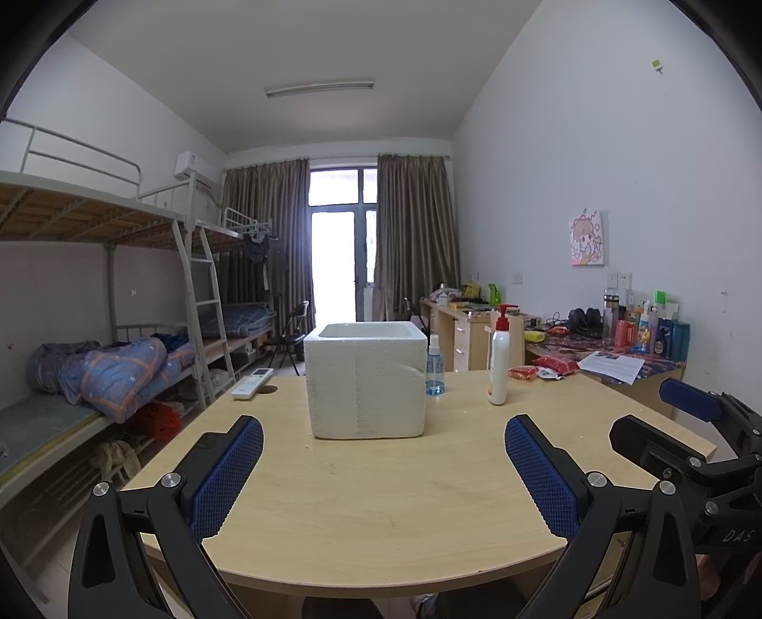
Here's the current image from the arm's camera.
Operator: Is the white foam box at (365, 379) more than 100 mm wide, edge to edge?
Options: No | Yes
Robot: Yes
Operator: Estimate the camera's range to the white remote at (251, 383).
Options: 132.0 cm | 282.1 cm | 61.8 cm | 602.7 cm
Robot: 61.8 cm
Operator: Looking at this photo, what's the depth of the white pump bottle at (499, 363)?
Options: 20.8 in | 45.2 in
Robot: 20.8 in
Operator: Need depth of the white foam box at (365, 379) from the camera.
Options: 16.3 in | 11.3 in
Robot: 16.3 in
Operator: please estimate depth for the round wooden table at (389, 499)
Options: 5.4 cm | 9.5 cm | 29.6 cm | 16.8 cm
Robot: 29.6 cm
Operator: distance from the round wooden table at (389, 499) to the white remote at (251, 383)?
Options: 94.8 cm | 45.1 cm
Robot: 45.1 cm
